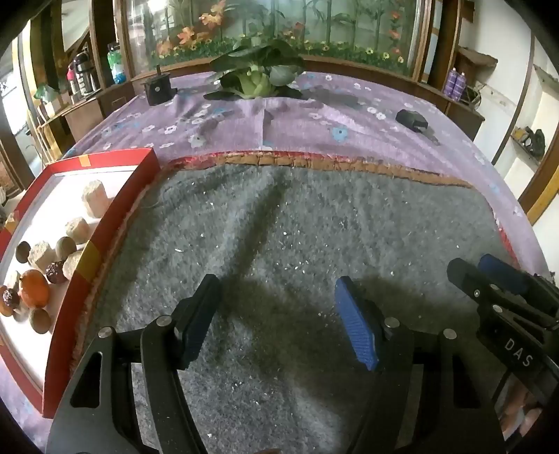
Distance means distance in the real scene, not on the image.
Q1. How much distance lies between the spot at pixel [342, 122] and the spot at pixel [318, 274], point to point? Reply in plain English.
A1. Somewhere around 0.238 m.

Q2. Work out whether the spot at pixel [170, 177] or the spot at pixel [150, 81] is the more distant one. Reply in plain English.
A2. The spot at pixel [150, 81].

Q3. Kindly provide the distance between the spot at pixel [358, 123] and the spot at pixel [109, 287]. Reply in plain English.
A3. The distance is about 0.335 m.

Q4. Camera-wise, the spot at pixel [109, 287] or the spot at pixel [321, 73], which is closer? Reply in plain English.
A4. It's the spot at pixel [109, 287].

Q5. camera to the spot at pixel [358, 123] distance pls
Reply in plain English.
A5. Depth: 0.263 m.

